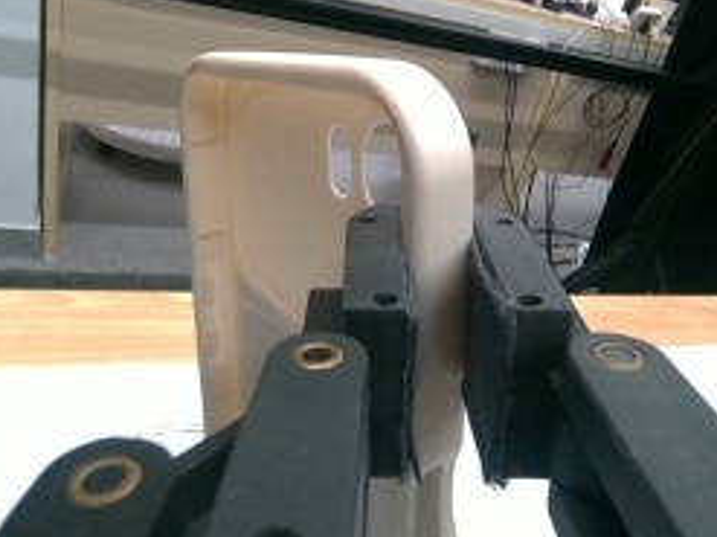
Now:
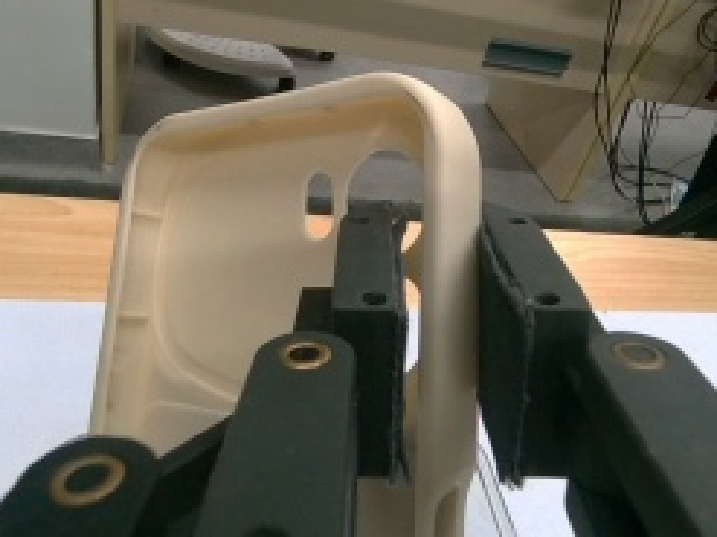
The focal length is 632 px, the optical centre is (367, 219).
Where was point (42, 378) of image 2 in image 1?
[80, 421]
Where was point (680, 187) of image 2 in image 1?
[585, 246]
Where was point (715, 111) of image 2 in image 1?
[605, 179]
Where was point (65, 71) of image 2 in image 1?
[9, 166]
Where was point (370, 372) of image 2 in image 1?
on the gripper
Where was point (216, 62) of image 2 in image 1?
[151, 150]
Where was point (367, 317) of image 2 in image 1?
on the gripper
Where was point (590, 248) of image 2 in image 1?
hidden
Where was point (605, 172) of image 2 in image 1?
hidden
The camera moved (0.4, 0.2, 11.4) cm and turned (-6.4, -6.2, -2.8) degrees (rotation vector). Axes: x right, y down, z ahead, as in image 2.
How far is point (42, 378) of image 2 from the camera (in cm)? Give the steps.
In image 1: (80, 421)
Lens distortion: small
Corrected for the turn = (80, 421) rotated by (6.4, 6.2, 2.8) degrees = (158, 327)
Disparity in x = 158 - 42 = 116 px
Pixels from centre = 158 - 367 = -209 px
Depth = (focal length * move right - pixels from centre * move ahead) / disparity = (632 * 0.4 - (-209) * 11.4) / 116 = (252.8 - (-2382.6)) / 116 = 2635.4 / 116 = 22.7 cm
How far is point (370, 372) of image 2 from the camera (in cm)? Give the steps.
In image 1: it moves with the camera, so can't triangulate
Estimated depth ~ 7.9 cm
